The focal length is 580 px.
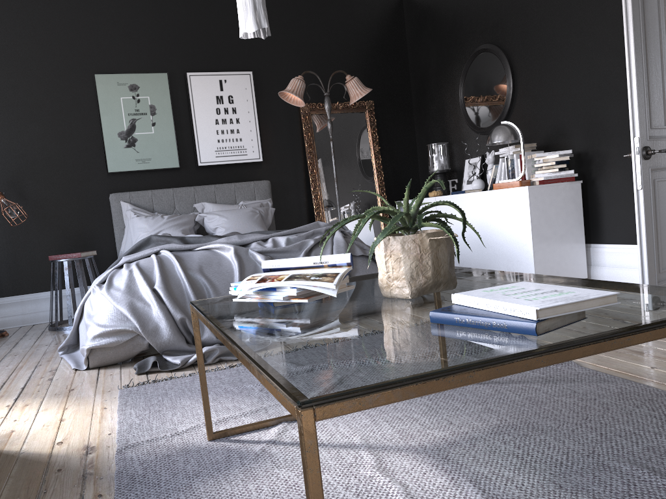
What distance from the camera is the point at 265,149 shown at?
6.92 m

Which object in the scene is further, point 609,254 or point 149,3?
point 149,3

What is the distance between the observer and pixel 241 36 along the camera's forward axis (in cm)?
319

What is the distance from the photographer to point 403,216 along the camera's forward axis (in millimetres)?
1802

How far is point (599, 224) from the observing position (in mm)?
4912

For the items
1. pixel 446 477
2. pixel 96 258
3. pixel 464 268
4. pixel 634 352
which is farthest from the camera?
pixel 96 258

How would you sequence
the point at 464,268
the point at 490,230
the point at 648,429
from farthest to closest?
the point at 490,230, the point at 464,268, the point at 648,429

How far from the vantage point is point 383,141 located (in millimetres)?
7460

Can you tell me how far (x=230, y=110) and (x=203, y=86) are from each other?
40cm

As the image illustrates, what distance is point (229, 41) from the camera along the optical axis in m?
6.71

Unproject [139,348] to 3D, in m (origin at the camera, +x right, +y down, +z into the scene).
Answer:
(-1.25, 0.57, 3.73)

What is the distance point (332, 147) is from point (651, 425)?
5.01 metres

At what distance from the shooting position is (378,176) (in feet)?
24.0

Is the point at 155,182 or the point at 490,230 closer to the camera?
the point at 490,230

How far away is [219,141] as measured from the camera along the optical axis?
21.9ft

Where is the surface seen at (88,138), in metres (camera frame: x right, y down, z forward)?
(-2.64, -1.32, 6.24)

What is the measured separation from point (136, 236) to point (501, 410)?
4574 millimetres

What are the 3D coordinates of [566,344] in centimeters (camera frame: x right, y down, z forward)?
(43, 15, 107)

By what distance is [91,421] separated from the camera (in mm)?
2701

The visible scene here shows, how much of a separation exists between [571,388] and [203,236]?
3051 millimetres

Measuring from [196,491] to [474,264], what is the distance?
421 centimetres

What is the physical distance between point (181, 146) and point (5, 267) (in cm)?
225

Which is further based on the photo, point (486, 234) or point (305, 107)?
point (305, 107)
